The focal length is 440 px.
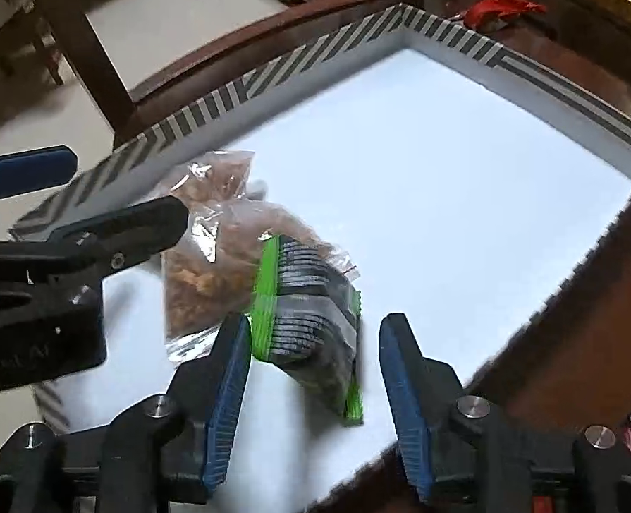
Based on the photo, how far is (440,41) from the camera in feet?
0.923

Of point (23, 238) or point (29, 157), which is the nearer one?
point (29, 157)

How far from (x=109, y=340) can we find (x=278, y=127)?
0.170 m

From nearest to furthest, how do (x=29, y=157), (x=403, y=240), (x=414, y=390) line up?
(x=414, y=390) → (x=29, y=157) → (x=403, y=240)

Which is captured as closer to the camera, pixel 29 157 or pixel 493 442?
pixel 493 442

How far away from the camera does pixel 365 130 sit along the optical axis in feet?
0.866

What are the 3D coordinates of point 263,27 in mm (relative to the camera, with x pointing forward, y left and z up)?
(371, 50, 216)

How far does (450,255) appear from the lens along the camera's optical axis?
207 millimetres

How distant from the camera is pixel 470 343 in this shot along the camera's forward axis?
0.592ft

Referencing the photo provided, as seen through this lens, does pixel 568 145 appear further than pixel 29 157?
Yes

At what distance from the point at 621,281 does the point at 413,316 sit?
4.40 inches

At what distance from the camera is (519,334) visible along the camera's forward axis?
144mm

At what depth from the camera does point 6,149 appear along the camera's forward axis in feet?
3.571

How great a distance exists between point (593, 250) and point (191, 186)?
0.632 feet

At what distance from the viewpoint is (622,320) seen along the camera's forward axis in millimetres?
171

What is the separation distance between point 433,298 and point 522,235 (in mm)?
60

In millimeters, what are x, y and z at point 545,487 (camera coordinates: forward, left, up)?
(68, -45, -46)

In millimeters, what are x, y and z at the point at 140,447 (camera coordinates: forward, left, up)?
(69, 31, -35)

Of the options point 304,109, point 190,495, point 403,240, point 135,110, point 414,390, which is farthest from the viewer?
point 135,110

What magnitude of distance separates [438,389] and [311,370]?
61mm

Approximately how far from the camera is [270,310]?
0.142 m

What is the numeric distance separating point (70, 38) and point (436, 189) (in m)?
0.282

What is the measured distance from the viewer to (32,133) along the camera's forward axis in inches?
43.26
